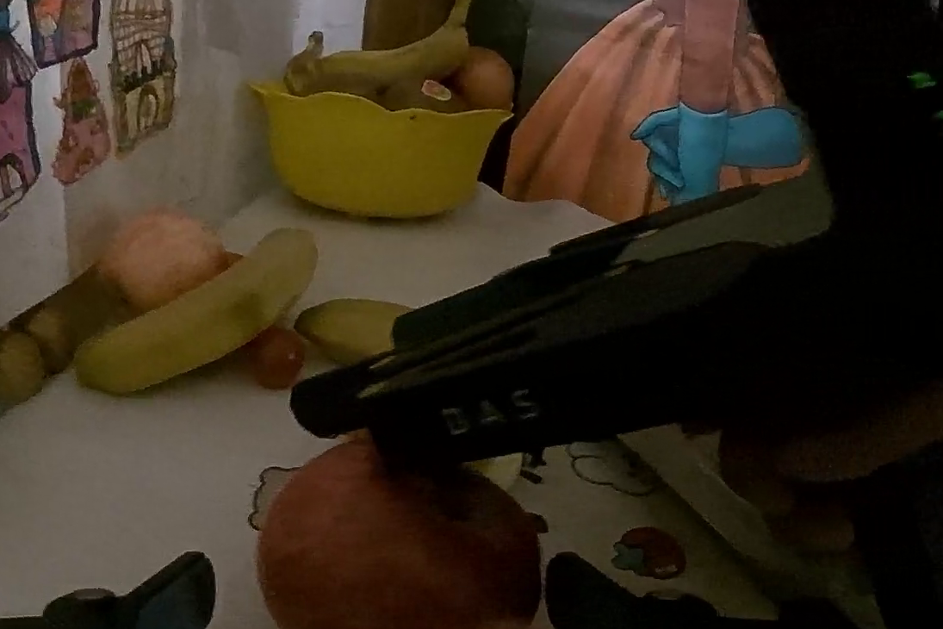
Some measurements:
Is the cherry tomato near x=276, y=356 or the yellow bowl near x=347, y=153 wider in reality?

the yellow bowl

The yellow bowl near x=347, y=153 stays where it is. Does the cherry tomato near x=276, y=356 need to move up or down in the image to get there?

up

What depth direction, closer to the camera or farther from it, takes the yellow bowl near x=347, y=153 to the cherry tomato near x=276, y=356?

closer

